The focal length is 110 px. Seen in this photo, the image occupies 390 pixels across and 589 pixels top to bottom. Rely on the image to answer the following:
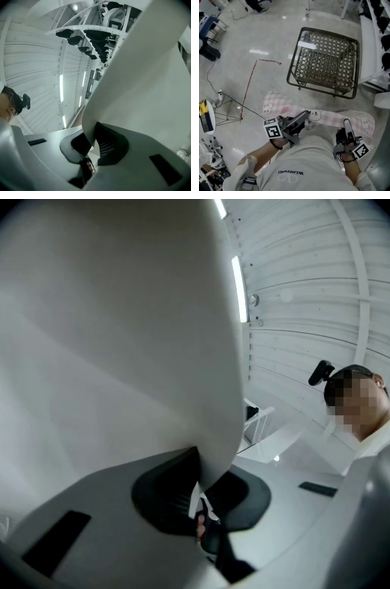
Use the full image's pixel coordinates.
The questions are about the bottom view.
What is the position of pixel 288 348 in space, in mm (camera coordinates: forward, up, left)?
(1513, 750, -1547)

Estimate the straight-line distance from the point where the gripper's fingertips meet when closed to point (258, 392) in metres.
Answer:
2.896

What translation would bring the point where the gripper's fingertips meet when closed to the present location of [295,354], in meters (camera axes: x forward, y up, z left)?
(1.336, 0.684, -1.592)

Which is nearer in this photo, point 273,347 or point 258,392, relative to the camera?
point 273,347

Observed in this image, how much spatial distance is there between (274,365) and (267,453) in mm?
1609

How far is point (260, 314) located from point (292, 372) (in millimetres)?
1229

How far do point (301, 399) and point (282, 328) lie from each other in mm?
1233

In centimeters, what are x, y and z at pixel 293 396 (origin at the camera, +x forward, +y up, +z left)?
(168.7, -4.7, -176.0)

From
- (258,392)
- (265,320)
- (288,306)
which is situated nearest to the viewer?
(288,306)

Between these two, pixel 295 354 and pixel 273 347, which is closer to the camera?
pixel 295 354

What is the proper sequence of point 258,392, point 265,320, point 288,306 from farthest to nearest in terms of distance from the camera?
point 258,392 > point 265,320 > point 288,306

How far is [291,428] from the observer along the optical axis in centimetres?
135.8

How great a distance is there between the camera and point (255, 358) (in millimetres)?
2344

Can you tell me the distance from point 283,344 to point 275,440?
61.58 inches

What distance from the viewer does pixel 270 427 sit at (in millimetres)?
2438

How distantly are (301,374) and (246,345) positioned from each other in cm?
130.3

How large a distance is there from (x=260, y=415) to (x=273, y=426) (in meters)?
1.822

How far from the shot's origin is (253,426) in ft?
4.214

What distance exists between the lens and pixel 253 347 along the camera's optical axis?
2295 mm

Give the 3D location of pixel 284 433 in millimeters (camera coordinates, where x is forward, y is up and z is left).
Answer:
(1323, -549, -1247)

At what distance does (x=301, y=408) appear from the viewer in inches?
62.03

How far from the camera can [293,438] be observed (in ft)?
4.161

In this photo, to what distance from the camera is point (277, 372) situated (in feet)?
6.218

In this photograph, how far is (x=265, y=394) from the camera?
237.1 centimetres

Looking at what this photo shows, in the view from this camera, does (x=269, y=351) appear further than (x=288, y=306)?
Yes
